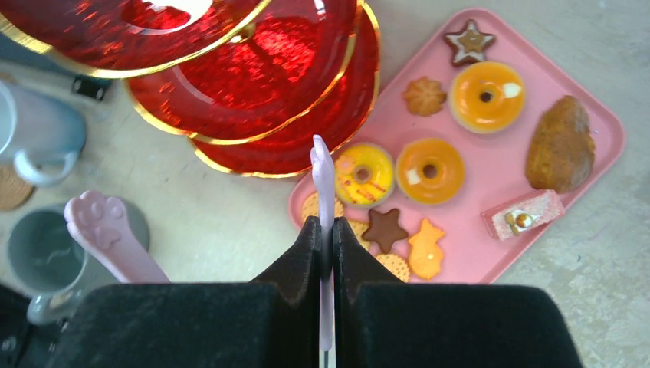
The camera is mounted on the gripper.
Q: Which is at a greater distance from the camera, the spot at pixel <563, 81> or the spot at pixel <178, 211>?
A: The spot at pixel <178, 211>
Q: how far away is the spot at pixel <393, 158> from the camera in this shot
(in cm)
A: About 36.3 cm
Q: What's the range from the camera to the white mug located at <38, 126> (cm)?
A: About 34.6 cm
Q: Of the spot at pixel <577, 330> and the spot at pixel <366, 269>, which has the smaller depth?
A: The spot at pixel <366, 269>
Q: how far away is the spot at pixel <285, 133> from the camera in this shot
(in cm)
A: About 36.5 cm
Q: What's the depth to the spot at pixel <570, 33> (cm)?
A: About 34.3 cm
